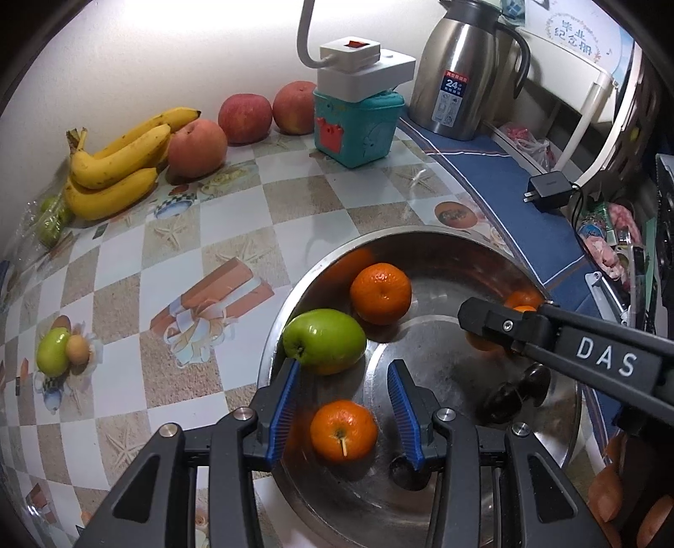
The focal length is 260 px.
Operator: Which of the two, the point at <408, 198> or the orange near <343, 430>, is further from the camera? Use a full sentence.
Robot: Out of the point at <408, 198> and the orange near <343, 430>, the one further from the camera is the point at <408, 198>.
Operator: depth from camera for the green fruit near <324, 337>
Use a full sentence.
Robot: The depth at the green fruit near <324, 337> is 12.6 centimetres.
Operator: Is the point at <461, 156> less than 10 centimetres from the camera? Reply YES or NO.
Robot: NO
Operator: I want to know how far the point at <324, 426> is from the green fruit near <324, 337>. Use a full sentence.
Robot: The Euclidean distance from the point at <324, 426> to the green fruit near <324, 337> measures 4.9 centimetres.
Operator: Which is closest to the camera between the point at <487, 151> and the bowl near <421, 230>? Use a full sentence.
Robot: In the comparison between the point at <487, 151> and the bowl near <421, 230>, the closer to the camera is the bowl near <421, 230>.
Operator: Between the point at <324, 426> and the point at <450, 442>, what's closest to the camera? Use a full sentence.
Robot: Of the point at <324, 426> and the point at <450, 442>, the camera is closer to the point at <450, 442>.
